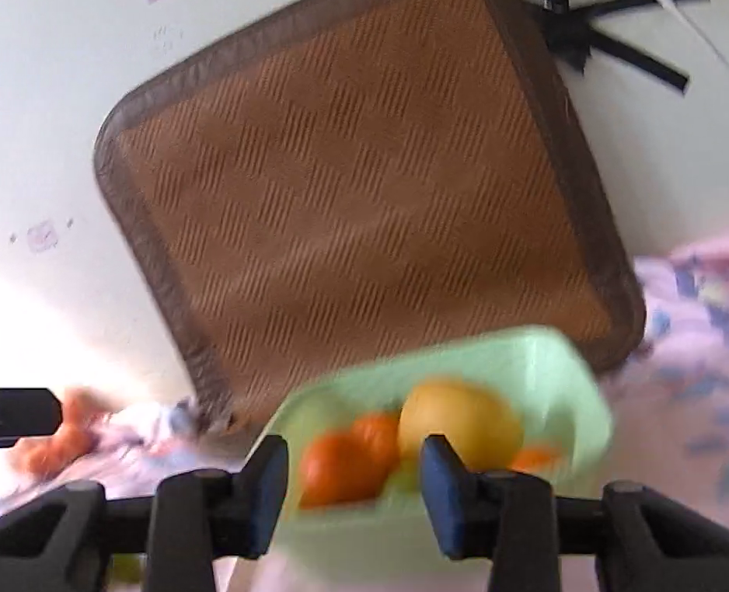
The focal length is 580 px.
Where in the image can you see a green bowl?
(577, 412)

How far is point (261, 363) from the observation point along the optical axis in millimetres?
496

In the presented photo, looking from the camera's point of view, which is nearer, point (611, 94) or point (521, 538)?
point (521, 538)

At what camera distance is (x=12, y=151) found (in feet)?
1.588

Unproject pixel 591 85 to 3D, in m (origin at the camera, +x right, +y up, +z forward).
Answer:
(0.182, 0.170, 0.421)

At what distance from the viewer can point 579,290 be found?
1.441 feet

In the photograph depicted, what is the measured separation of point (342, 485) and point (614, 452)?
0.480 ft

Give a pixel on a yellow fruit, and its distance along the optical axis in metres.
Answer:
(461,416), 0.259 metres

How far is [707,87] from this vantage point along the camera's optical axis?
0.409 meters

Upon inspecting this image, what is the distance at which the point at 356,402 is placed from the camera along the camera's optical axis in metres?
0.374

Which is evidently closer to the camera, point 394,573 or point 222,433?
point 394,573

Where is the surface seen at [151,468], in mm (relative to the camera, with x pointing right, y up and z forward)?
(-176, -142, 443)

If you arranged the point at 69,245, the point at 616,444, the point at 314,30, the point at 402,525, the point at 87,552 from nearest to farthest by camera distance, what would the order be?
the point at 87,552, the point at 402,525, the point at 616,444, the point at 314,30, the point at 69,245

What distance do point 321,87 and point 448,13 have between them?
0.374 feet

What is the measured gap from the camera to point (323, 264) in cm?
46.3

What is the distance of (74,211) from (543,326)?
0.430 m

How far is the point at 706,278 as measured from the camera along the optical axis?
40.4cm

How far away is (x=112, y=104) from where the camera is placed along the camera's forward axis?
18.24 inches

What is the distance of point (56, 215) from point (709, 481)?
0.556 meters
